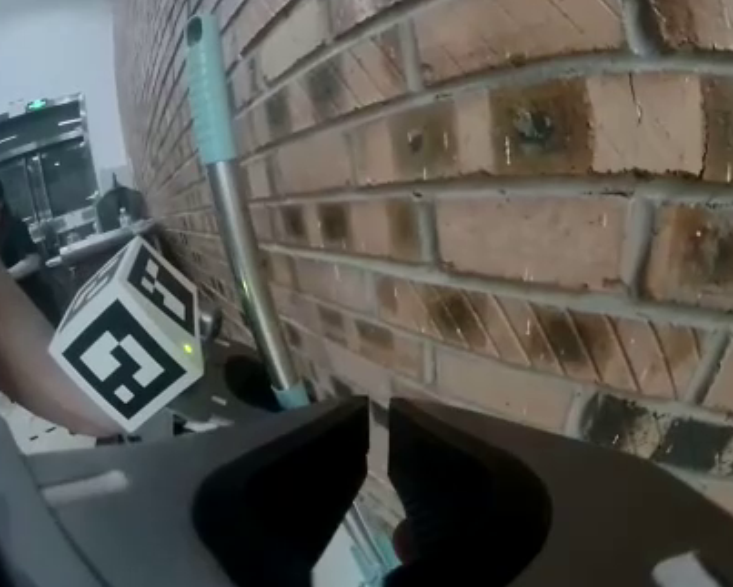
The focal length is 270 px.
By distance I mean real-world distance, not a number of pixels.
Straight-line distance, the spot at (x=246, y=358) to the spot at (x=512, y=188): 233 mm.
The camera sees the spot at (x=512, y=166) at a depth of 124 mm.
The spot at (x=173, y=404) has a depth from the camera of 132 mm.
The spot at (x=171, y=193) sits 808 mm from the camera.
